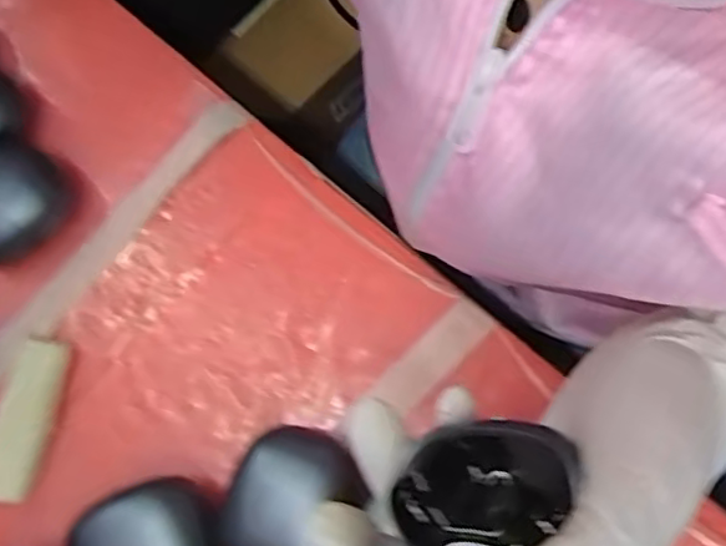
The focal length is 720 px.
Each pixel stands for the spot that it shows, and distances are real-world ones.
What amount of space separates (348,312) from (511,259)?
0.115 m

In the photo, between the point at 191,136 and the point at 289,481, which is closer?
the point at 289,481

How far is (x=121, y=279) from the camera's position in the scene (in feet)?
1.170

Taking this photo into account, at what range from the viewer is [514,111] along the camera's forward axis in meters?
0.220

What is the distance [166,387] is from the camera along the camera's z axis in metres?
0.338

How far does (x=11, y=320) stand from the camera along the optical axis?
36.0 cm

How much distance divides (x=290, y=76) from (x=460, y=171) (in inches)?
15.91

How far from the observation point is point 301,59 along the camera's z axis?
0.612 metres

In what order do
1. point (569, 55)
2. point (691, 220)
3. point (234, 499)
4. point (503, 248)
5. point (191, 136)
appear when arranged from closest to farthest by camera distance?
1. point (691, 220)
2. point (569, 55)
3. point (503, 248)
4. point (234, 499)
5. point (191, 136)

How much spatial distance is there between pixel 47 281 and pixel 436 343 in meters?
0.186

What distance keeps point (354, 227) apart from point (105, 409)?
5.29 inches

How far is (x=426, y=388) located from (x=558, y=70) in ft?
0.509

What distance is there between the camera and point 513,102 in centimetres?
21.9

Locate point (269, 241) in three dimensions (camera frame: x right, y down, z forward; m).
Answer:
(-0.042, -0.015, 0.346)

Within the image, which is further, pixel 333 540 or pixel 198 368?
pixel 198 368

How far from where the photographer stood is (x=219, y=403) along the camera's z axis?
13.02 inches

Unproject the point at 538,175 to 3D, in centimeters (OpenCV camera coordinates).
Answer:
(5.4, -3.0, 21.4)

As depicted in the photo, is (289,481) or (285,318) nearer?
(289,481)

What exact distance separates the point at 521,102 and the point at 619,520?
0.405 ft

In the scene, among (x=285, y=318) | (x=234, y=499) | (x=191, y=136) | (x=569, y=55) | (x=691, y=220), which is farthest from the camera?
(x=191, y=136)

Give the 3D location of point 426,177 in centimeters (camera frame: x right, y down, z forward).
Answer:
(2.3, -3.4, 25.1)

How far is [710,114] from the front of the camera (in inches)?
6.69

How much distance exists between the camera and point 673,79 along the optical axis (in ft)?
0.591
